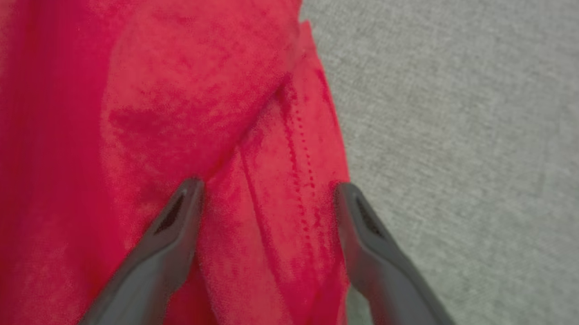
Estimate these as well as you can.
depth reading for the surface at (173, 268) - 8 cm
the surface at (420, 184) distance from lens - 10 cm
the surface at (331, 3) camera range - 12 cm
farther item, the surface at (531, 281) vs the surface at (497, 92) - the surface at (497, 92)
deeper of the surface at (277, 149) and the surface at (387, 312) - the surface at (277, 149)
